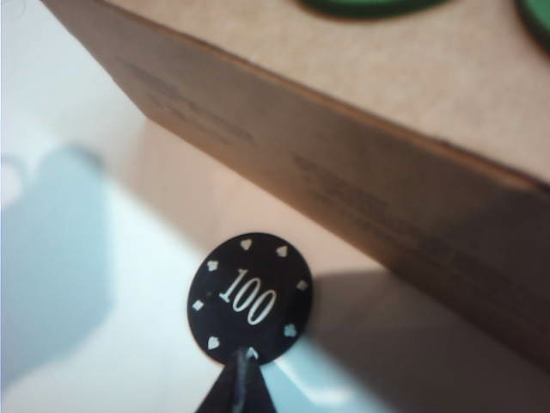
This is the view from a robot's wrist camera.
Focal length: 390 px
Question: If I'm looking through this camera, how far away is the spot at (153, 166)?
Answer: I'd say 14.3 cm.

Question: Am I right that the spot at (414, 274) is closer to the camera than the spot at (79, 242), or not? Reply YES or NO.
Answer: YES

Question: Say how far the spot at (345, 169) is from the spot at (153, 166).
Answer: Close to 9.6 cm.

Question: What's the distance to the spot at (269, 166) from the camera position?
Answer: 9.6 cm.

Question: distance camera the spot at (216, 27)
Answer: The spot at (216, 27) sits about 6.0 cm away.

